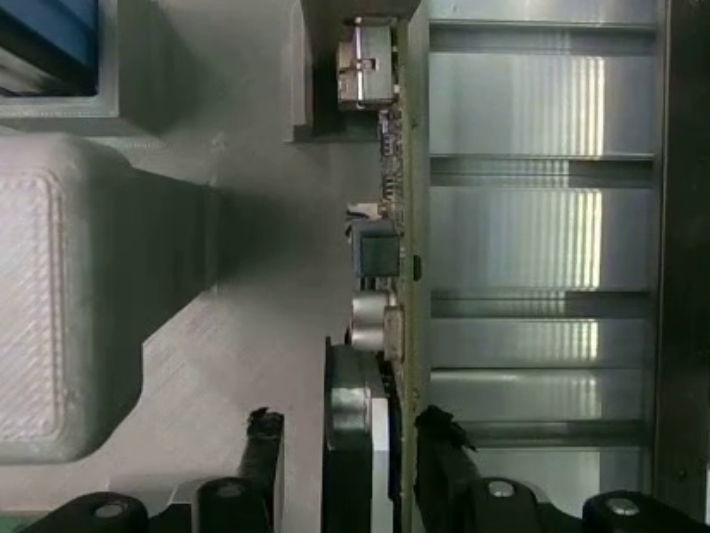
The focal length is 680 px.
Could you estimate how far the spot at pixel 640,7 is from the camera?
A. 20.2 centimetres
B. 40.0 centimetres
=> A
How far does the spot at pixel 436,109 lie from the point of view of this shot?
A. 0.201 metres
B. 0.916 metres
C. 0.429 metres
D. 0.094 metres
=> A
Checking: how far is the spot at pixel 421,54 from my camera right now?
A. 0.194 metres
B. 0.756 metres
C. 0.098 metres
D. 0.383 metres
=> A
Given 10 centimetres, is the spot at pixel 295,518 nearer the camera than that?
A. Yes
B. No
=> B
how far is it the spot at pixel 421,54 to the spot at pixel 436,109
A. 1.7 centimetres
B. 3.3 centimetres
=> A
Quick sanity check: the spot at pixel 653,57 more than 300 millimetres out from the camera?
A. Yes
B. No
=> B
